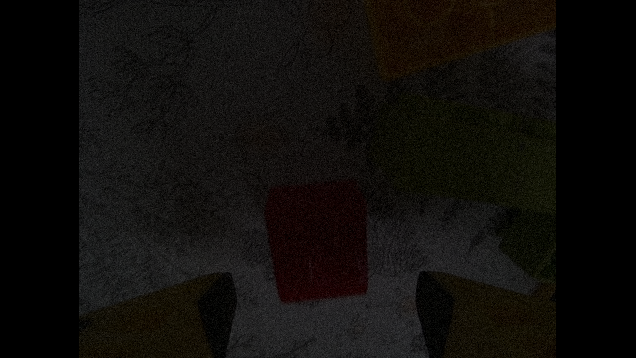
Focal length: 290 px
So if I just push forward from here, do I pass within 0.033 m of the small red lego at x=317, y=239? Yes
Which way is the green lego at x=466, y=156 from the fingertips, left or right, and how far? Right by 0.035 m
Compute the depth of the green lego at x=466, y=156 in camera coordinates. 0.072 m
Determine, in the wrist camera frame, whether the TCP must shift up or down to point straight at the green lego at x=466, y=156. Up
